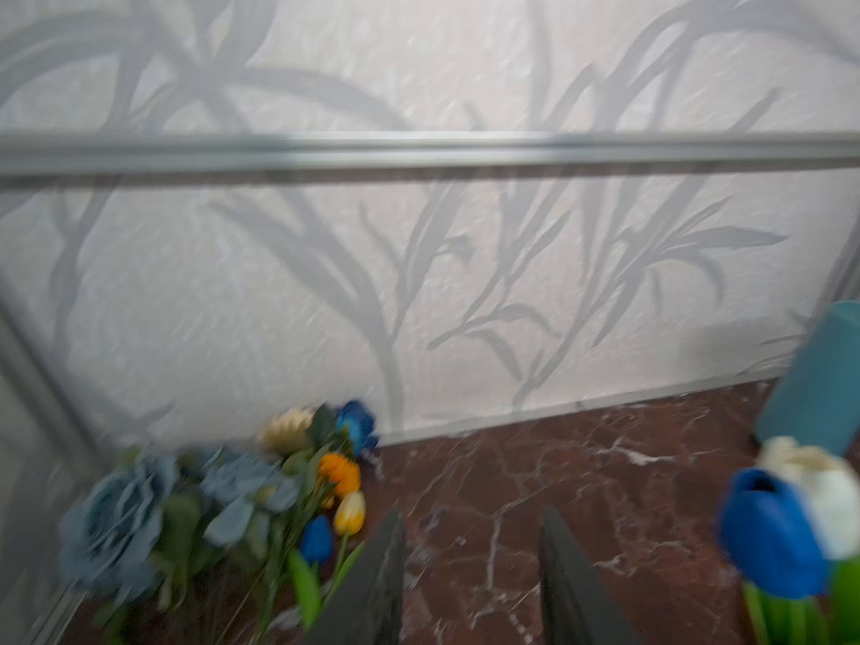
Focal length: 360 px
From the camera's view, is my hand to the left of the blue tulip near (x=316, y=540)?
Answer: No.
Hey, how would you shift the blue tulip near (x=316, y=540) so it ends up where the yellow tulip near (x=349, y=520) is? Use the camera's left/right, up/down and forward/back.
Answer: 0.027 metres right, then 0.008 metres up, then 0.025 metres forward.
